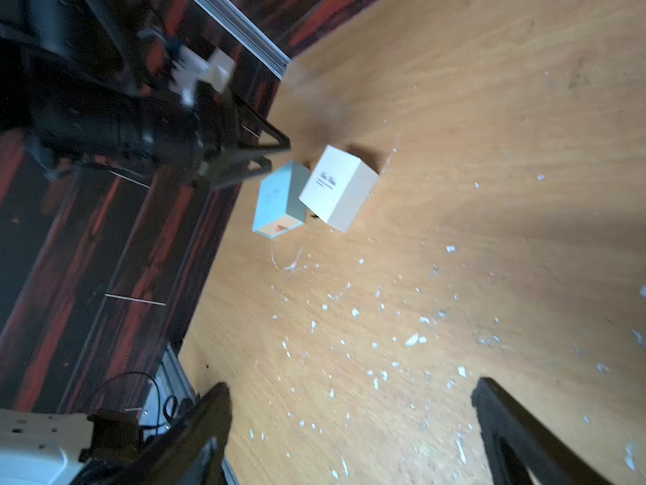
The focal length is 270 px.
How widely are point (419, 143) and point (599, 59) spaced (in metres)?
0.15

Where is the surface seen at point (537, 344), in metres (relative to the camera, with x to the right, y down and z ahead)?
(0.139, 0.061, 0.164)

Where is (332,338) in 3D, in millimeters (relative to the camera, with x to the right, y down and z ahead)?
(12, 99, 299)

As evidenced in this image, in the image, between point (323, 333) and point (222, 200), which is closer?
point (323, 333)

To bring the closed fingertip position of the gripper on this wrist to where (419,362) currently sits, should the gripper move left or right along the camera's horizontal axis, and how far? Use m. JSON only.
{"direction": "right", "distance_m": 0.072}

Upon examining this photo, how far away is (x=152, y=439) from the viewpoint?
0.40 metres

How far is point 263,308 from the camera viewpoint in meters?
0.42

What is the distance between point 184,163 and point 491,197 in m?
0.28

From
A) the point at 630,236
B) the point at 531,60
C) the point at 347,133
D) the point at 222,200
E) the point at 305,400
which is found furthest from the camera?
the point at 222,200

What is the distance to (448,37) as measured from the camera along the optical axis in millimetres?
304

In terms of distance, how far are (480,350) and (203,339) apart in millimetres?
508

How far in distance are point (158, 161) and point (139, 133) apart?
0.084 feet

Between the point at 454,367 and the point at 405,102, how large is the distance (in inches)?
10.98

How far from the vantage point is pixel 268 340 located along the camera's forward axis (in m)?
0.39

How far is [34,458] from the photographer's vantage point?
300 millimetres

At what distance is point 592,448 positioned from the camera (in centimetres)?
13.4

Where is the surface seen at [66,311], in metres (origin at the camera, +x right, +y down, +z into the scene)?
(-0.506, 0.127, 0.583)

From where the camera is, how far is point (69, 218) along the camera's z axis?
1.854 feet

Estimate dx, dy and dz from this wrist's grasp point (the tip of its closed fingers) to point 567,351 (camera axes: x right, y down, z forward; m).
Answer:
(0.139, 0.011, 0.057)

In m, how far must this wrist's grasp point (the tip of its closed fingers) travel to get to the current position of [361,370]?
0.18

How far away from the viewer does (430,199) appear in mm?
257

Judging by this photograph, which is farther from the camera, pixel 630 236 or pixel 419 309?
pixel 419 309

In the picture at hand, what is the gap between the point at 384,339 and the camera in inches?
9.83

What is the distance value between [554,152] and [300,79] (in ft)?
1.77

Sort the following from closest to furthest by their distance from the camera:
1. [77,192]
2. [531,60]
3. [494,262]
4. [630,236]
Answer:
1. [630,236]
2. [494,262]
3. [531,60]
4. [77,192]

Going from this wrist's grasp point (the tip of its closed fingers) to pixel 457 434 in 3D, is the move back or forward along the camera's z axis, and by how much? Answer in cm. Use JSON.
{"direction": "forward", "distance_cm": 8.9}
